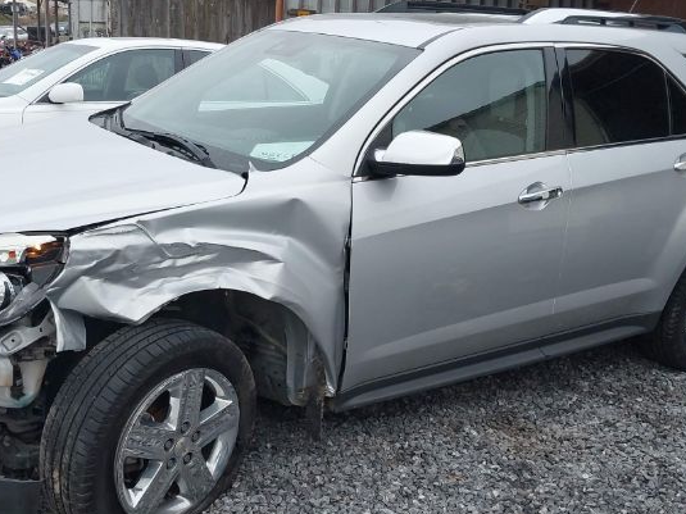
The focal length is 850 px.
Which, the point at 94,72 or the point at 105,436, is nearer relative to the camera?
the point at 105,436

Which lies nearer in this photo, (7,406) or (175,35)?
(7,406)

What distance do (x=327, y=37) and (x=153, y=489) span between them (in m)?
2.09

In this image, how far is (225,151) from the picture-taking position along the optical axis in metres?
3.19

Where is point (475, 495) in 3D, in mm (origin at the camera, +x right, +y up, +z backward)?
(508, -920, -3283)

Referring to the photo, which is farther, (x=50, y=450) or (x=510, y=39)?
(x=510, y=39)

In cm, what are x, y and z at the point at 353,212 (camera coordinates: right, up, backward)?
(4, 16, -307)

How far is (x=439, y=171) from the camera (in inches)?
119

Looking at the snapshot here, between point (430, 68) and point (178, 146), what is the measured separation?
102cm

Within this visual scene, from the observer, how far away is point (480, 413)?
397 centimetres

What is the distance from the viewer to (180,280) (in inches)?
108

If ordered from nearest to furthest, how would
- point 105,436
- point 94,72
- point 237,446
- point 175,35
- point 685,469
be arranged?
point 105,436 < point 237,446 < point 685,469 < point 94,72 < point 175,35

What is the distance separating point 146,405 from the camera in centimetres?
268

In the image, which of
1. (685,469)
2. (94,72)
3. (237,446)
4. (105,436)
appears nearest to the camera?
(105,436)

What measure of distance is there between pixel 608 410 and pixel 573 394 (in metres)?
0.21

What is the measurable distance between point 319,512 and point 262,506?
0.21 meters

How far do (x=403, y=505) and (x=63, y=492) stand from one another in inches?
49.3

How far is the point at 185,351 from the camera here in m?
2.71

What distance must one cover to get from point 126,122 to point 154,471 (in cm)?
160

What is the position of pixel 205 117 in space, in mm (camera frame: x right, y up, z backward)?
(-579, 588, -3600)

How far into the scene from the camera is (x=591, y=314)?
4.02m

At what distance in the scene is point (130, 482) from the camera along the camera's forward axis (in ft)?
9.24

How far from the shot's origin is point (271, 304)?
307 cm
